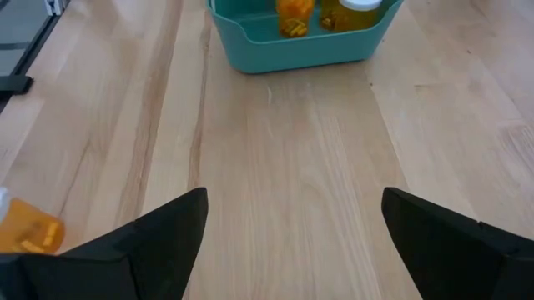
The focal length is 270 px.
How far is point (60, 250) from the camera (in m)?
0.22
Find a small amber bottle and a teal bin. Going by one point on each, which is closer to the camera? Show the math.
Small amber bottle: pixel (289, 24), depth ≈ 33.9 cm
Teal bin: pixel (262, 52), depth ≈ 28.1 cm
Compare the depths: 28.1 < 33.9
Closer to the camera: teal bin
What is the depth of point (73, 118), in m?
0.29
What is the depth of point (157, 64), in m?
0.34
